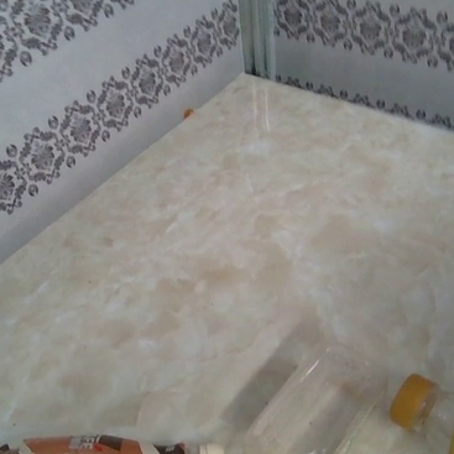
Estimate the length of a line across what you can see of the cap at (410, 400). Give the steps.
True span ≈ 3.9 cm
Endpoints: (397, 424), (424, 377)
Span in the image = √((424 − 397)² + (424 − 377)²) = 54 px
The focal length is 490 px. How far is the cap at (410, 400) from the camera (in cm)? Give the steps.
Depth = focal length × true span / span in the image = 490 × 3.9 / 54 = 35.4 cm
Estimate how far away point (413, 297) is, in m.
0.45
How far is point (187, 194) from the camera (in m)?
0.59
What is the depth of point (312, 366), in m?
0.41
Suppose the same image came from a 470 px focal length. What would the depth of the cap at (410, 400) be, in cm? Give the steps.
Depth = focal length × true span / span in the image = 470 × 3.9 / 54 = 33.9 cm
